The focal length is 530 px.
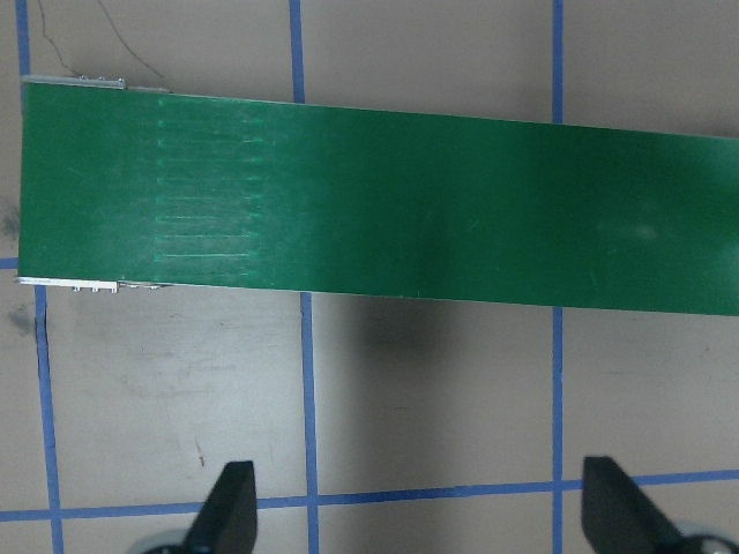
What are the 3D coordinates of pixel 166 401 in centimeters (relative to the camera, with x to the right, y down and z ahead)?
(-19.4, 11.7, 49.8)

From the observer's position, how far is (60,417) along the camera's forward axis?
49.3 cm

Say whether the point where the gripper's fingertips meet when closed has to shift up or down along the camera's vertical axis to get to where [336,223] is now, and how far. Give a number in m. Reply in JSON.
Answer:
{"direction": "up", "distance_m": 0.101}

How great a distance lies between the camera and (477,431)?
20.43 inches

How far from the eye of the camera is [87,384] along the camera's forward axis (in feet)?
1.62

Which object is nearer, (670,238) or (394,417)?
(670,238)

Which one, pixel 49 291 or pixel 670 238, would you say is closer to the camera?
pixel 670 238

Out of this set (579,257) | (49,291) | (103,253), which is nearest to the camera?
(103,253)

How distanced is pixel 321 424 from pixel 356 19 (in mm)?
379

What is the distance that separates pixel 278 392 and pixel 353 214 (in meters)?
0.19

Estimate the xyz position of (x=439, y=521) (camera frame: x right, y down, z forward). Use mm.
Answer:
(63, 240, 522)

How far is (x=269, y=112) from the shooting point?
42.1cm

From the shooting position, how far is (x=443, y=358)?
513 mm

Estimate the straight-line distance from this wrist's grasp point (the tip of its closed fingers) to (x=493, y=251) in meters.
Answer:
0.30

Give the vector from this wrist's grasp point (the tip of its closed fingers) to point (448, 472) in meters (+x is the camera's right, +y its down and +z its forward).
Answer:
(0.060, 0.133, 0.359)

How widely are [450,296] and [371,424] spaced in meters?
0.16

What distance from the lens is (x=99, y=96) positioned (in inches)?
16.20

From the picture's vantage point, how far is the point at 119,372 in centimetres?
49.4

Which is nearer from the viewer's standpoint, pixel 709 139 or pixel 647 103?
pixel 709 139

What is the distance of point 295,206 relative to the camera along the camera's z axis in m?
0.42

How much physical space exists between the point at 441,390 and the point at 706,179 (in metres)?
0.29

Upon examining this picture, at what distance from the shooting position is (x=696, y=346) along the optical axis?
20.78 inches

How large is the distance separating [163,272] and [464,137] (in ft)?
0.86

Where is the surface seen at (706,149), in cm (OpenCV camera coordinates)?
(27.8, -10.6, 44.7)

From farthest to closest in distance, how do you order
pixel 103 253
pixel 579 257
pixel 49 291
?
pixel 49 291, pixel 579 257, pixel 103 253

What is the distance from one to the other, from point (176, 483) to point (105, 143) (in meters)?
0.31

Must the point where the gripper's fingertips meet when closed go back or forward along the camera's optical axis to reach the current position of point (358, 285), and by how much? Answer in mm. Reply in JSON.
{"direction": "forward", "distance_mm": 269}
